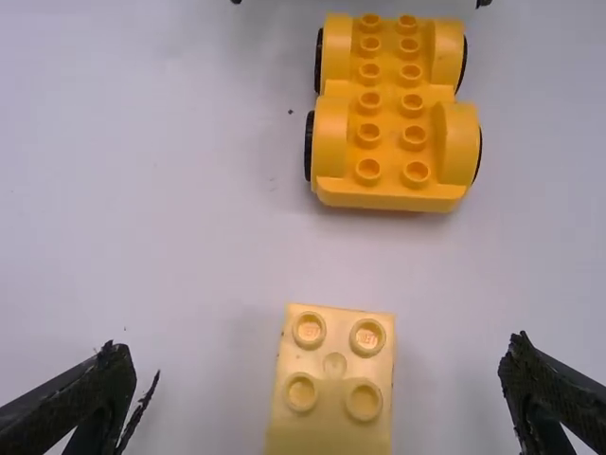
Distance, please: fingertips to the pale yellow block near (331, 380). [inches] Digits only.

0.3

